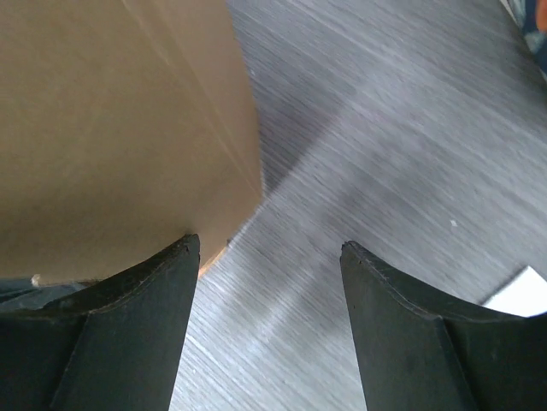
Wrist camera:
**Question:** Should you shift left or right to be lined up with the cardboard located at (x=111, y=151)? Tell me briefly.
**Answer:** To line up with the cardboard located at (x=111, y=151), the gripper must shift left.

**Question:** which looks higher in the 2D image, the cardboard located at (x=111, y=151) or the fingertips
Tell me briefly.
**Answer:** In the 2D image, the cardboard located at (x=111, y=151) appears higher than the fingertips.

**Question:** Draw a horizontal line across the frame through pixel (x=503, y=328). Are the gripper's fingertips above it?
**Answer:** Yes.

